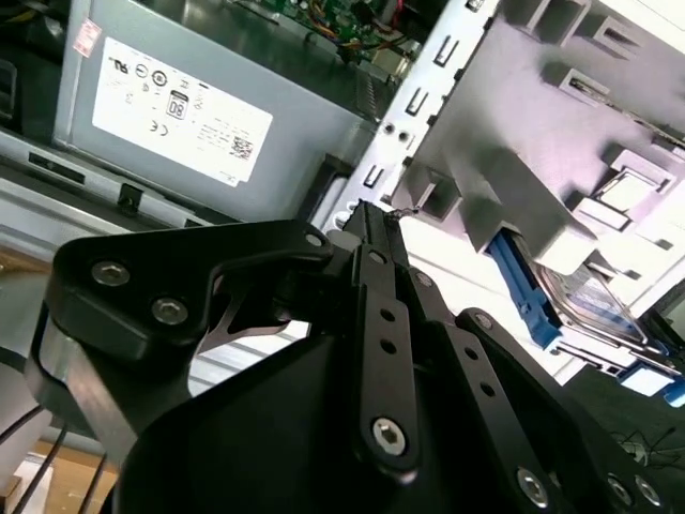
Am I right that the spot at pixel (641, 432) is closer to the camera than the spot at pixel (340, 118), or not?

No

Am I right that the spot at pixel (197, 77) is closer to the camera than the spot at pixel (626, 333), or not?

Yes

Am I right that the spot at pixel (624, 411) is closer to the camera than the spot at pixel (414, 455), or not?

No

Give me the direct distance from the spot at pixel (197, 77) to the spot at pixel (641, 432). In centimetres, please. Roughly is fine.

223

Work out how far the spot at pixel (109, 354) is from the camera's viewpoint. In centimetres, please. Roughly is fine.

7

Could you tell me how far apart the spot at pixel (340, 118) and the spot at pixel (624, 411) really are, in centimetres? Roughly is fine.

203

